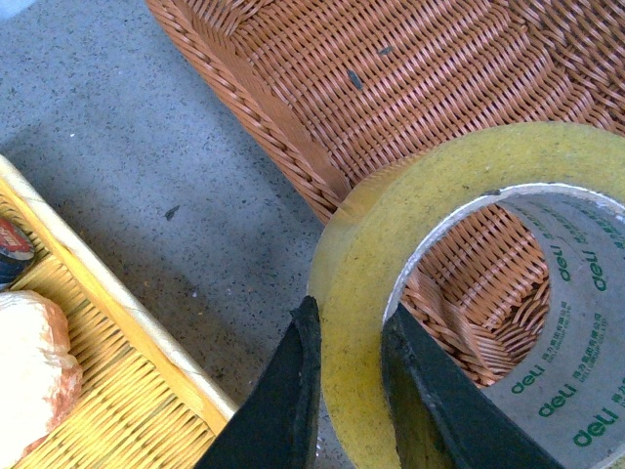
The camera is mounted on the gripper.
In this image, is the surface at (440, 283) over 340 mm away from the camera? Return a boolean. False
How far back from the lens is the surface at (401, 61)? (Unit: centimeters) 27.7 cm.
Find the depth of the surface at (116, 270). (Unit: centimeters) 26.8 cm.
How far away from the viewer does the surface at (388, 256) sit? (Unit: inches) 3.5 in.
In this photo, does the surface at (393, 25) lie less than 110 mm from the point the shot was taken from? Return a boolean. False
